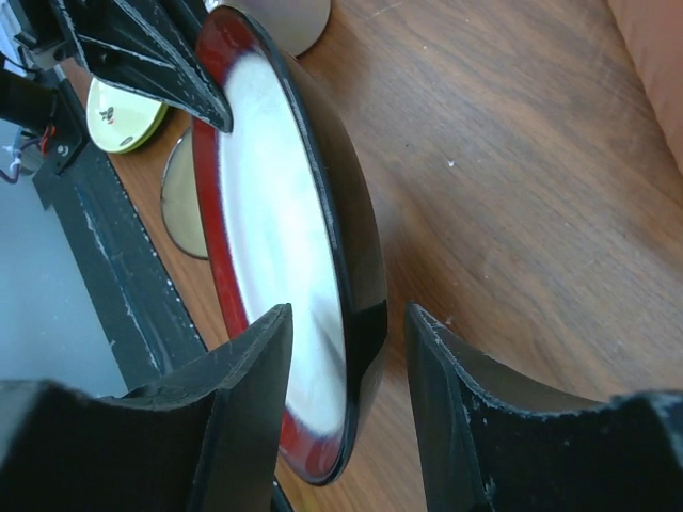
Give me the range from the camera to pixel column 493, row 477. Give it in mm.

62 mm

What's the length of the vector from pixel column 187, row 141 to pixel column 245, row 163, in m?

0.186 m

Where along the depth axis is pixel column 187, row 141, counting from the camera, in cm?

37.2 cm

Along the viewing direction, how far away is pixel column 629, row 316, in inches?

10.3 in

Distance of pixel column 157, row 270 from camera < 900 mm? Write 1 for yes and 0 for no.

1

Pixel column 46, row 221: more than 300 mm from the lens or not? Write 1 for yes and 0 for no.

1

